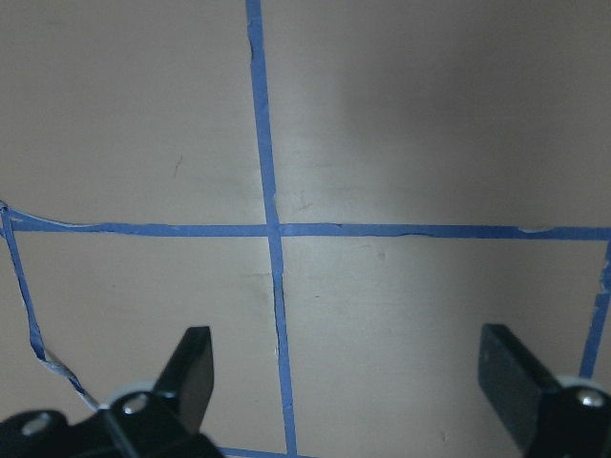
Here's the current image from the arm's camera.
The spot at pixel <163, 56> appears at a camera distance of 305 mm.
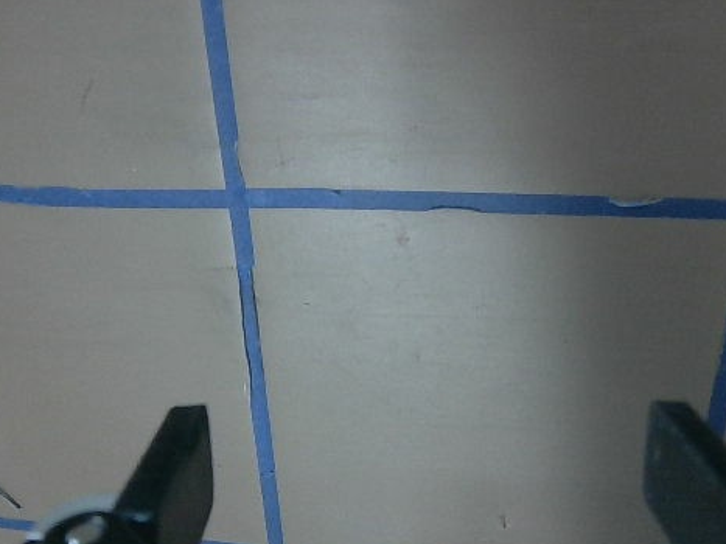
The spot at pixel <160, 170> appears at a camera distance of 355 mm.
